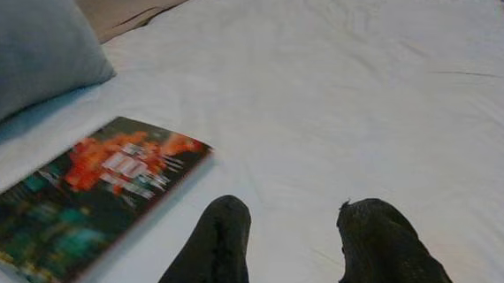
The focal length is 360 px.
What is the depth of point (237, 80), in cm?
52.6
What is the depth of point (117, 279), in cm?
27.2
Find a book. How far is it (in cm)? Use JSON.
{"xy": [52, 225], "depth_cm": 30.8}
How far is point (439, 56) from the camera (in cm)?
61.2
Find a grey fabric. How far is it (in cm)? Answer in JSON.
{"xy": [44, 54], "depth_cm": 43.3}
